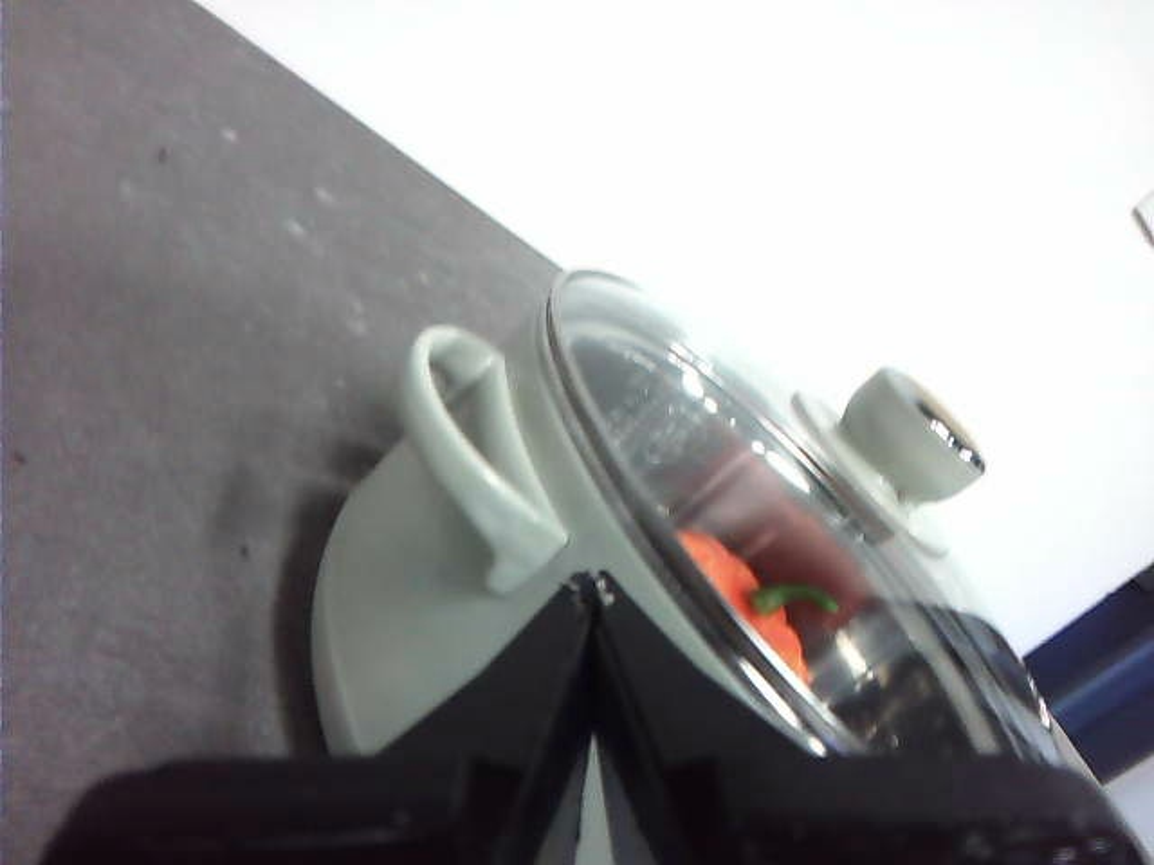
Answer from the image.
Q1. The knob length?
A. 3.8 inches
B. 1.8 inches
A1. B. 1.8 inches

Q2. Estimate the knob's real width, not how big it looks in the image.
A. 2.1 inches
B. 1.2 inches
A2. B. 1.2 inches

Q3. Estimate how far from the lens the knob is.
A. 21.6 inches
B. 10.2 inches
C. 2.3 inches
D. 4.8 inches
A3. B. 10.2 inches

